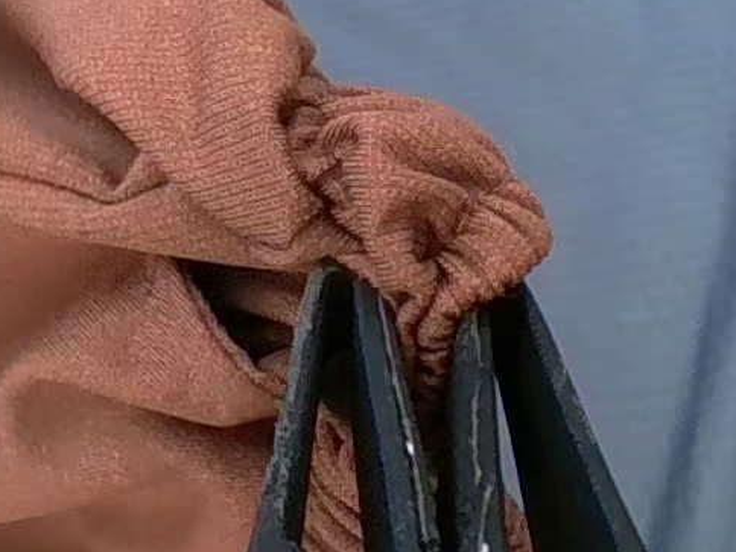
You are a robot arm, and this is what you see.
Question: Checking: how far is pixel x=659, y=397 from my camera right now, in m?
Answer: about 0.326 m

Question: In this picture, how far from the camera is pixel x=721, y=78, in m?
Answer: about 0.380 m

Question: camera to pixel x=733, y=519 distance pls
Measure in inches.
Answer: about 12.0 in

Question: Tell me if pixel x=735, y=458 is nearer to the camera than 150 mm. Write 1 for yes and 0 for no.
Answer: 0

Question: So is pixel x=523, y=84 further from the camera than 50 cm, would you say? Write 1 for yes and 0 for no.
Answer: 0

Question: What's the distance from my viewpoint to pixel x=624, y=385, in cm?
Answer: about 33.0 cm

